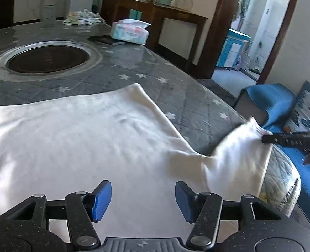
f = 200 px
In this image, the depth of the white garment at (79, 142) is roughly 24 centimeters.
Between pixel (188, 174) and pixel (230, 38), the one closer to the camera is pixel (188, 174).
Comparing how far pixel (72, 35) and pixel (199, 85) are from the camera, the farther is pixel (72, 35).
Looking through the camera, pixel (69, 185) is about 19 centimeters away.
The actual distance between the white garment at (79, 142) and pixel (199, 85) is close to 36 centimeters.
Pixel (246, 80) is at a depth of 308 centimeters.
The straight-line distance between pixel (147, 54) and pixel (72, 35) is 32 centimeters.
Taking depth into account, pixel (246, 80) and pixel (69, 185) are 346 centimeters apart.
